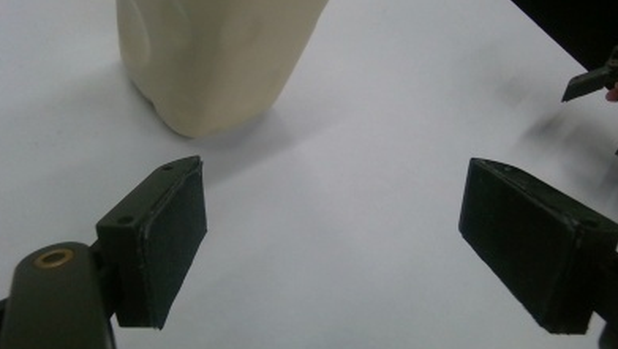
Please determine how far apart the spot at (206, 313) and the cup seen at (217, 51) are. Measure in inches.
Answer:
About 4.8 in
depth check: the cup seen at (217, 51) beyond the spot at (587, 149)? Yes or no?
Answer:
No
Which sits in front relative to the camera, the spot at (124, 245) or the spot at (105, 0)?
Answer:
The spot at (124, 245)
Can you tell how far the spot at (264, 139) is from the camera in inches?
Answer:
About 9.0 in
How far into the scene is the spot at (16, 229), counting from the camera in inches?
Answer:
About 6.0 in
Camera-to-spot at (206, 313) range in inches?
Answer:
About 6.6 in
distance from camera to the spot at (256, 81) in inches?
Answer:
About 7.1 in
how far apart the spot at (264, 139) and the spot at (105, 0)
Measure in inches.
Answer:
About 5.8 in
